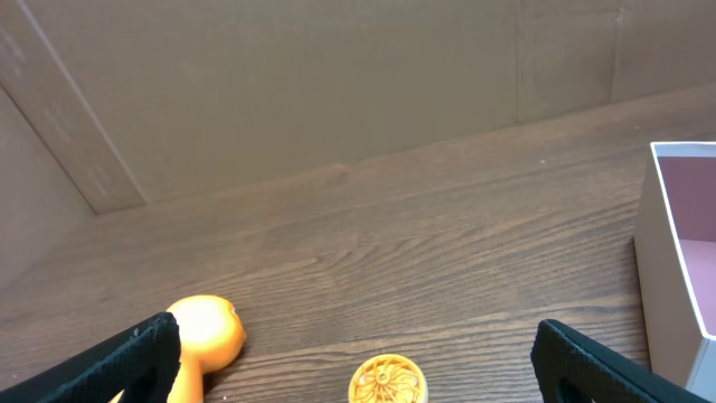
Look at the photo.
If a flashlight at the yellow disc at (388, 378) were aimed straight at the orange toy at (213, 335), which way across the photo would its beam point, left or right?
left
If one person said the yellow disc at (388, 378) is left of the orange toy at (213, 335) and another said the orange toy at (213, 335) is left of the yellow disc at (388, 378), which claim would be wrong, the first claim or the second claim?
the first claim
